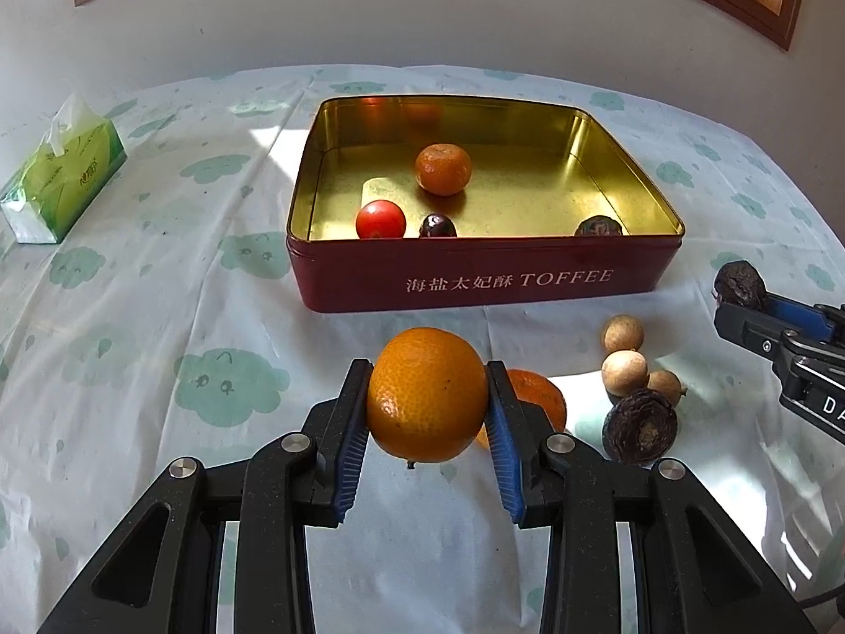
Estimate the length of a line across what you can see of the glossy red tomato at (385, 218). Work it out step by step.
Real size: about 2.9 cm
Opposite edges: (356, 219), (404, 218)
Size in pixels = sqrt((404 - 356)^2 + (219 - 218)^2) = 48 px
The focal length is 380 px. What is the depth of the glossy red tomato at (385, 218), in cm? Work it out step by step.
Distance from the camera = focal length * real size / size in pixels = 380 * 2.9 / 48 = 23.0 cm
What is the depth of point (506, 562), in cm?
12.2
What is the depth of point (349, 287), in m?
0.19
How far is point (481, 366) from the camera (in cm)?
10.6
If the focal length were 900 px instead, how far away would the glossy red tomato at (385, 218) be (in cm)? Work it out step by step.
Distance from the camera = focal length * real size / size in pixels = 900 * 2.9 / 48 = 54.4 cm
